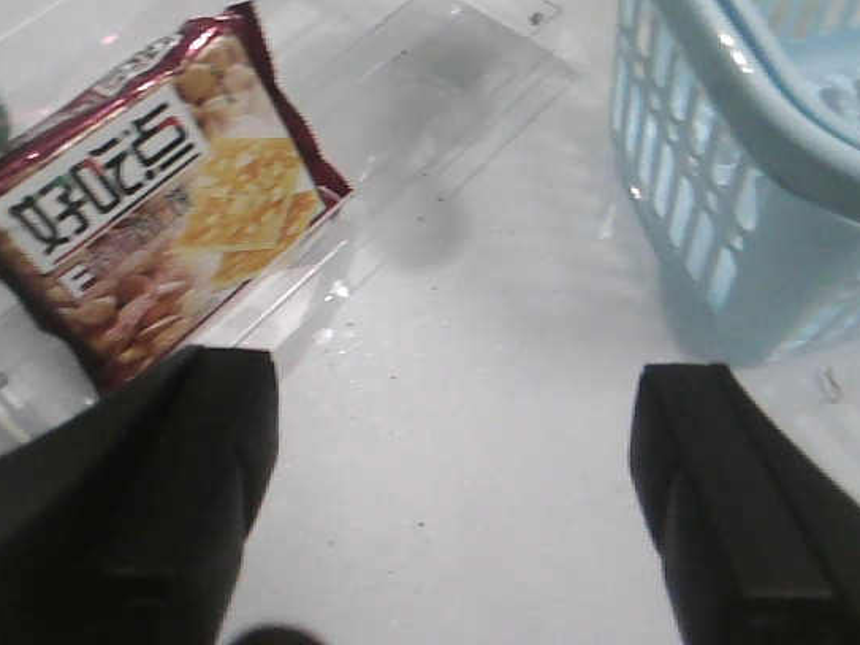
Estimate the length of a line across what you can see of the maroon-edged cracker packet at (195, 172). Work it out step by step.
Real size ~ 13.7 cm
Edge pixels: (20, 296), (291, 105)
Size in pixels = sqrt((291 - 20)**2 + (296 - 105)**2) = 332 px
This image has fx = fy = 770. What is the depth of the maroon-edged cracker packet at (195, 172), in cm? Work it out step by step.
Distance = focal length * real size / size in pixels = 770 * 13.7 / 332 = 31.8 cm
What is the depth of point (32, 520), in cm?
6.9
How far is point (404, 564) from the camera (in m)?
0.324
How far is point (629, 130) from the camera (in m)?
0.390
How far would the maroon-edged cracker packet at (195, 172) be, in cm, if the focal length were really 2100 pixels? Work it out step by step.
Distance = focal length * real size / size in pixels = 2100 * 13.7 / 332 = 86.7 cm
